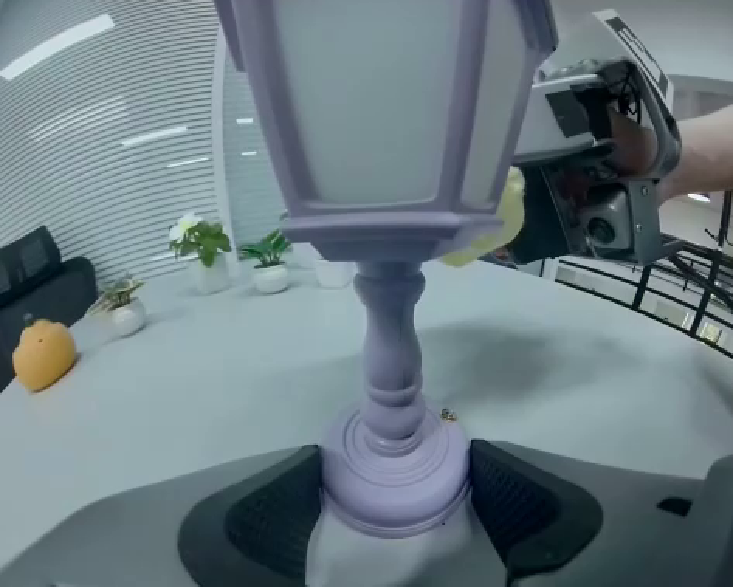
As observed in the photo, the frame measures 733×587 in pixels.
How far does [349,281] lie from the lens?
40.4 centimetres

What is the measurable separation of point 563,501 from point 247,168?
94.0cm

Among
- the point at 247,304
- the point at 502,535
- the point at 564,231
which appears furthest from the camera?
the point at 247,304

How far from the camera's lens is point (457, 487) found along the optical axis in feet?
0.236

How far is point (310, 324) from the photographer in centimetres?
26.1

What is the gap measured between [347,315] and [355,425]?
0.635ft

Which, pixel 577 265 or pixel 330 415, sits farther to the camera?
pixel 577 265

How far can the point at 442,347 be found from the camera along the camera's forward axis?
0.642ft

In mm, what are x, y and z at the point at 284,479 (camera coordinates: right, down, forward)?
(-28, 57, 59)

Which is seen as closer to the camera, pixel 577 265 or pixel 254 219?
pixel 254 219

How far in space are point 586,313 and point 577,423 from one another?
235 mm

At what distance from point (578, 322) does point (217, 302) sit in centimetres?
53.1

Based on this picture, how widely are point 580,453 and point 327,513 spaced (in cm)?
13.8

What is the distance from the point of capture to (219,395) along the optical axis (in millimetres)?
154

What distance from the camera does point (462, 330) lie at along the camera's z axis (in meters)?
0.224

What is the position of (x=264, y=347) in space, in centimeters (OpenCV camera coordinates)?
(-10.1, 5.1, 21.9)

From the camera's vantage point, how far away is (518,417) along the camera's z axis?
112 mm

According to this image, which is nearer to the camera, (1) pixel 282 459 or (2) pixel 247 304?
(1) pixel 282 459

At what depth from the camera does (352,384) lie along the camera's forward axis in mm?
159

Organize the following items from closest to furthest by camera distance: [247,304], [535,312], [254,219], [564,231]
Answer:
1. [564,231]
2. [535,312]
3. [247,304]
4. [254,219]

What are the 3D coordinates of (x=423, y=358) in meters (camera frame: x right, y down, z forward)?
(0.047, 0.054, 0.183)

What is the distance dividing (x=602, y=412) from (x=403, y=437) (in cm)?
15.1

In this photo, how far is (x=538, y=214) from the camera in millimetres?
126
